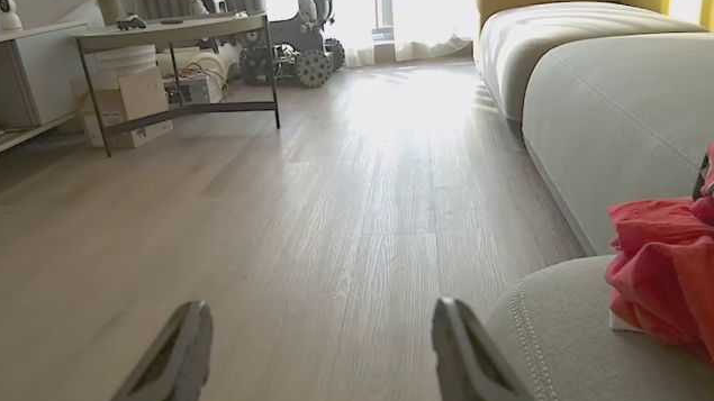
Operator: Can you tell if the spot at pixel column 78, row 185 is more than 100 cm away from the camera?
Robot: Yes.
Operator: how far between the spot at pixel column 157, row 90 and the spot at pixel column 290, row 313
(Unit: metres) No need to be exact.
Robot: ~1.78 m.
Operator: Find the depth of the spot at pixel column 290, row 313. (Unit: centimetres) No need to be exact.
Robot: ~108 cm.
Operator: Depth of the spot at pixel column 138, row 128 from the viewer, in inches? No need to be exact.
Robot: ~93 in.
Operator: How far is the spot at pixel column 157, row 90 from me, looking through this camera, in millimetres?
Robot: ~2514 mm.
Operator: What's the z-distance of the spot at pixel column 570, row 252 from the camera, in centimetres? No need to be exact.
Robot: ~123 cm.
